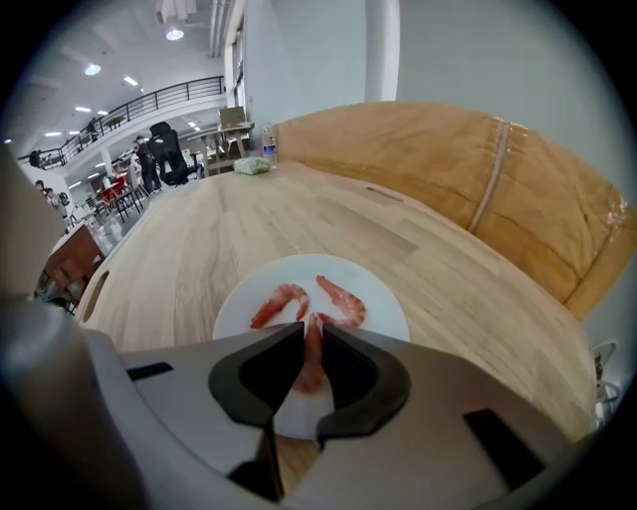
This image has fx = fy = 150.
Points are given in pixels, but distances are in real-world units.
how far between the spot at (414, 161) and the spot at (188, 155)
Answer:
approx. 289.8 cm
how far between the spot at (375, 182) and the spot at (444, 257)
Answer:
approx. 37.8 cm
how far between the spot at (378, 297) and the spot at (382, 379)
Answer:
approx. 9.5 cm
Check whether the distance from the camera to the spot at (375, 182) is below 27 cm.
Answer:
no
When you look at this photo, can you tell me which of the two, the spot at (382, 379) or the spot at (414, 161), is positioned farther away from the camera that took it?
Answer:
the spot at (414, 161)
